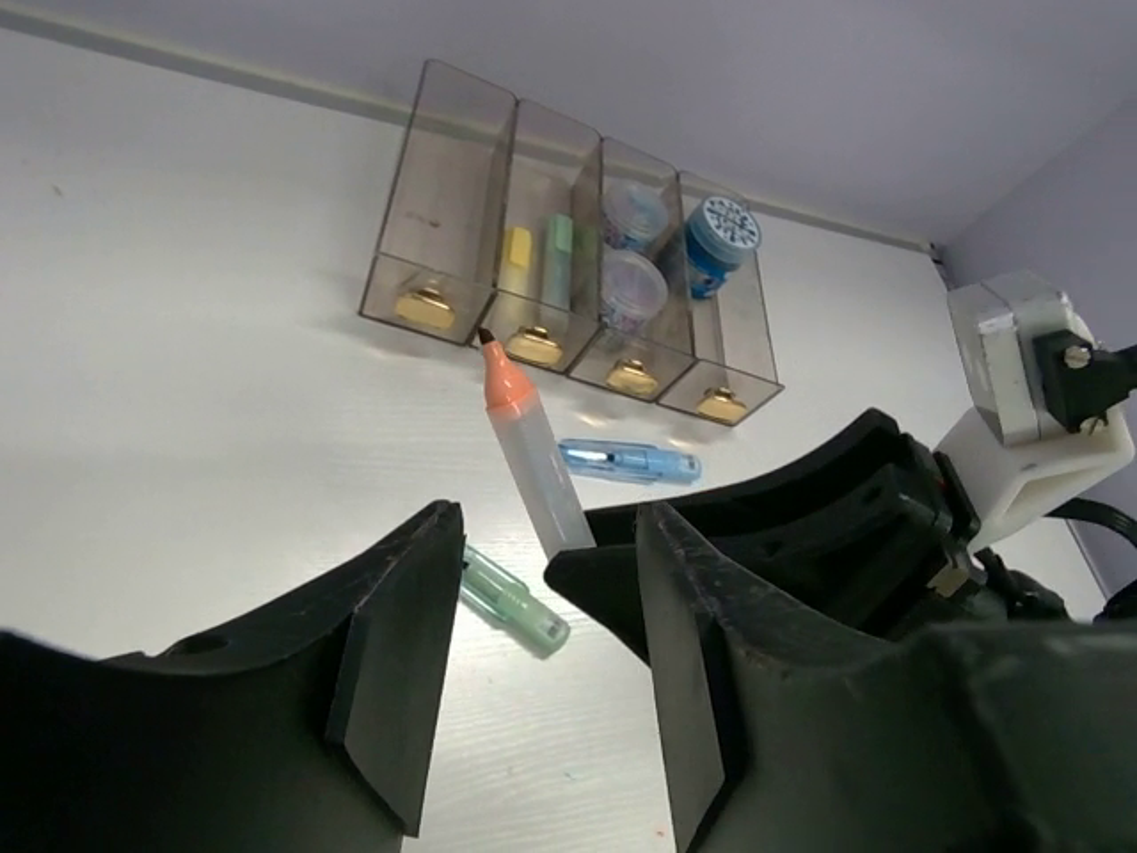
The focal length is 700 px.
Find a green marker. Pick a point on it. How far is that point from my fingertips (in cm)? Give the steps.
Where the fingertips would meet: pixel (546, 512), depth ≈ 14.9 cm
Green marker: pixel (494, 594), depth ≈ 41.6 cm
Forward = object depth − fingertip depth = 41.6 − 14.9 = 26.7 cm
Right of the fingertips ≈ -4.1 cm
Down from the fingertips ≈ 7.8 cm
Straight-line distance = √(forward² + right² + down²) = √(26.7² + (-4.1)² + 7.8²) = 28.1 cm
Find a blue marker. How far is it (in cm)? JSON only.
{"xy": [610, 461], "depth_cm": 50.2}
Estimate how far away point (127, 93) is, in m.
0.48
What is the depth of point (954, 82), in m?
0.70
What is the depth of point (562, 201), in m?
0.61
